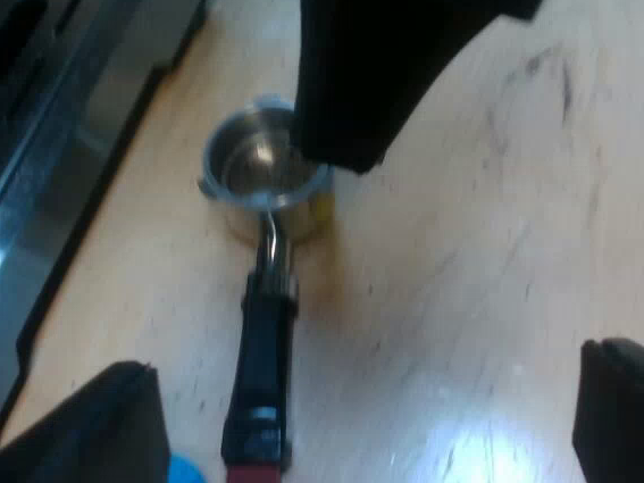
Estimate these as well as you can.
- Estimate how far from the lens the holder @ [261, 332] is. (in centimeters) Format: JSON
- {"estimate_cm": 30.5}
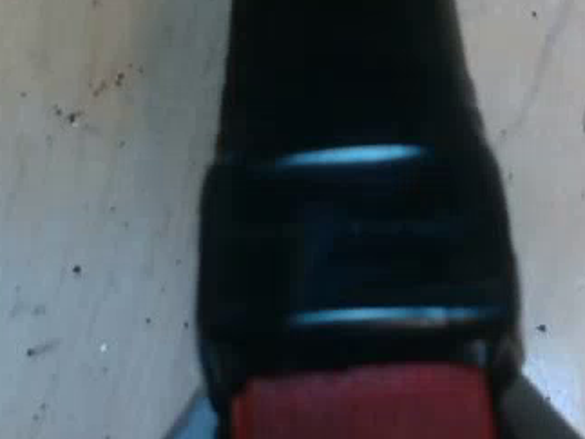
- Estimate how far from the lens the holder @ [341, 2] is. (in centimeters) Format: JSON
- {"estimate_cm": 10.0}
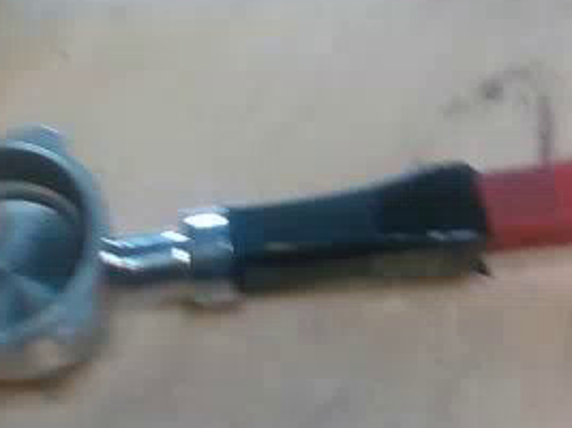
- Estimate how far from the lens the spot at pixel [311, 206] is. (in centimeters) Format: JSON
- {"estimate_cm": 35.6}
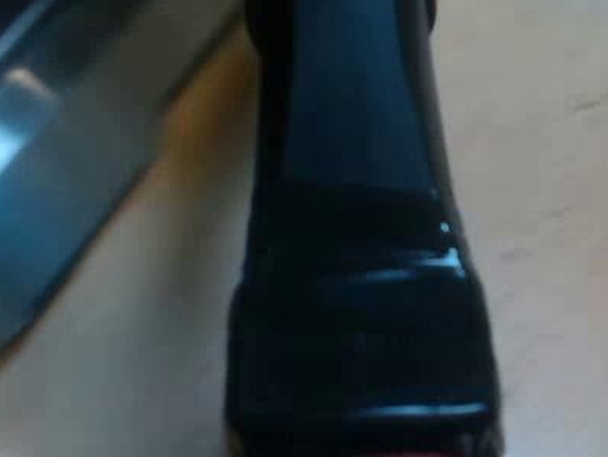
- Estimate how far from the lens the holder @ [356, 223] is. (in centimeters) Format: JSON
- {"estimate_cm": 9.7}
